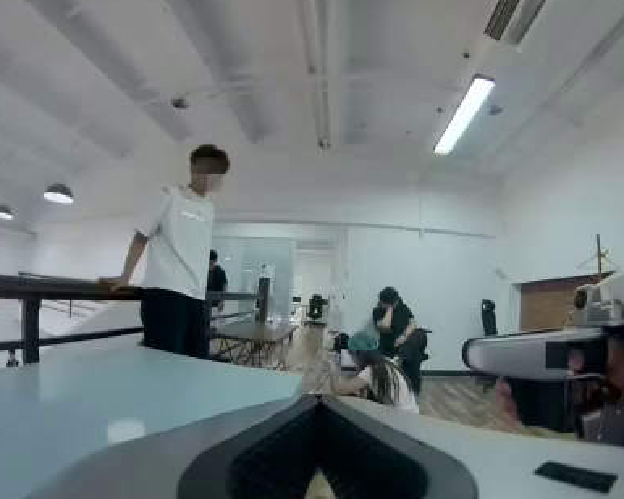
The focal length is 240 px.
If I drew a straight line from the spot at (324, 291) to the spot at (311, 123), how long would it be in metres? Answer: 2.84
How much further from the lens than the spot at (333, 54) is the spot at (324, 291) in metres? Answer: 2.19
From the camera, how far is the spot at (311, 123) in metres? Answer: 3.45
